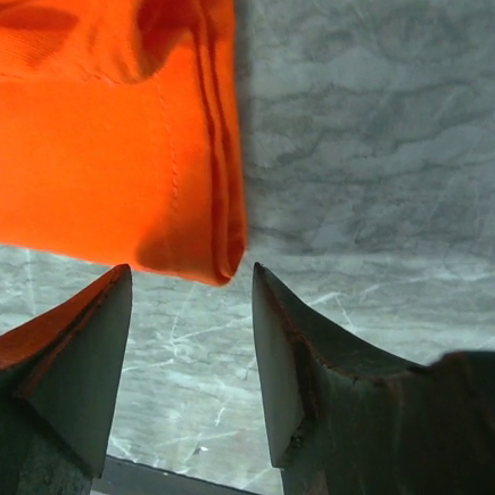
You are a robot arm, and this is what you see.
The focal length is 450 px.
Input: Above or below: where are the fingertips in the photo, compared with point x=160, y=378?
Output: above
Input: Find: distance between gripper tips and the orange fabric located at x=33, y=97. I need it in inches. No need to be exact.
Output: 3
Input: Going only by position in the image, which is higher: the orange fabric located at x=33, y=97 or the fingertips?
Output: the orange fabric located at x=33, y=97
